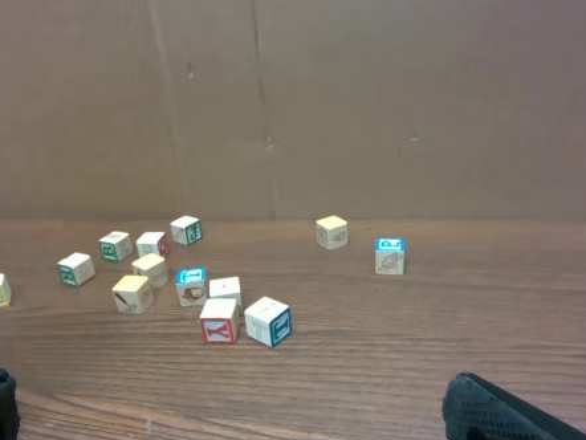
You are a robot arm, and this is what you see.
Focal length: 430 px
Prompt: how far ahead of the gripper tips is the pale cube near (x=268, y=312) along its axis
A) 241.1 cm B) 53.9 cm C) 114.0 cm D) 25.5 cm
Response: D)

Prompt: how much left or right till im lined up with the pale cube near (x=268, y=312)
A) right 2.4 cm B) left 2.4 cm
Response: A)

